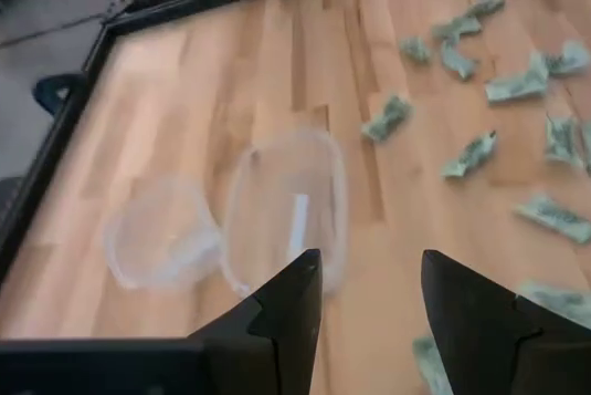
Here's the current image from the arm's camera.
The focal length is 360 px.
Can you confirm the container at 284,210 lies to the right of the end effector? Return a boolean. False
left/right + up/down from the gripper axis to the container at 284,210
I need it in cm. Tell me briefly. It's 6.3cm left and 6.6cm down.
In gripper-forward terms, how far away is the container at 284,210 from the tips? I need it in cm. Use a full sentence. In the pointing direction, the distance still to close between the jaws and the container at 284,210 is 21.5cm.
